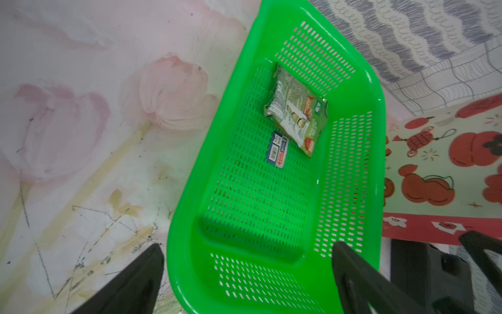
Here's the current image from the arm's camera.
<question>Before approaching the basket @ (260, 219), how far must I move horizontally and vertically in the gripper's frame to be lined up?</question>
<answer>Right: 2.0 centimeters; down: 11.9 centimeters.</answer>
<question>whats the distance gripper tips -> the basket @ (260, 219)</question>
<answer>18.2 centimeters.</answer>
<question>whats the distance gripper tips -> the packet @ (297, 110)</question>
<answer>27.8 centimeters.</answer>
